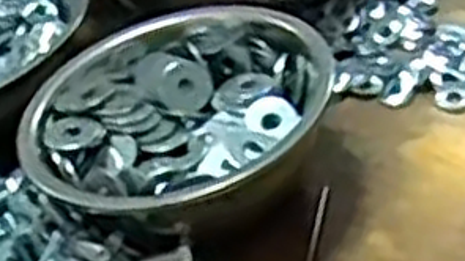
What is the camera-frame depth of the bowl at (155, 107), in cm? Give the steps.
Edge pixels: (20, 121), (320, 121)
Real size parallel to the image plane ≈ 16.8 cm
Size in pixels = 320 − 20 = 300 px
Focal length ≈ 1060 px
Depth = focal length × real size / size in pixels = 1060 × 16.8 / 300 = 59.4 cm
